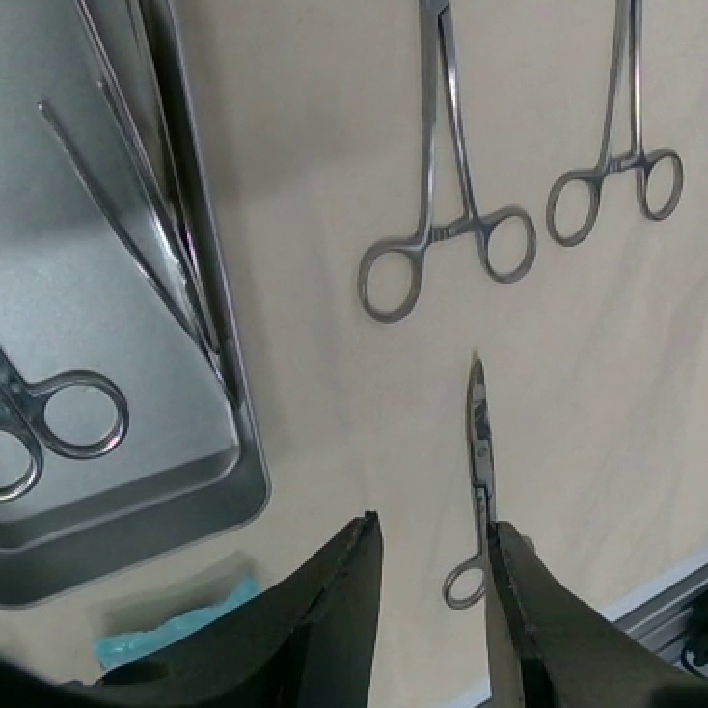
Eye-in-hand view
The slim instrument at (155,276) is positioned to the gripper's left.
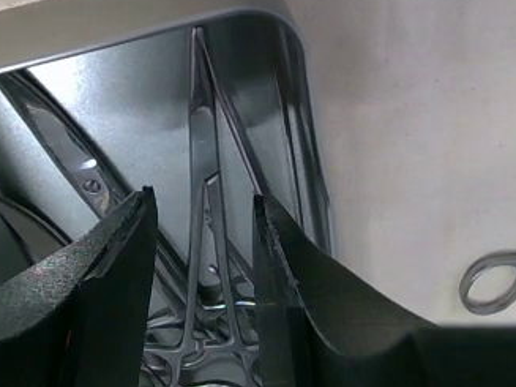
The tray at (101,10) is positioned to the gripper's left.
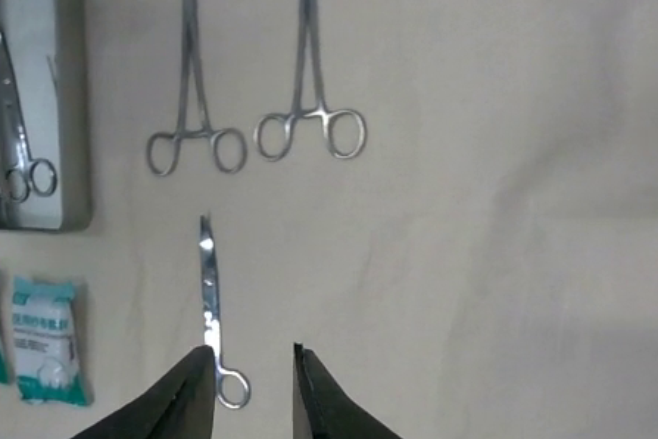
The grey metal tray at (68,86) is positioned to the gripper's left.
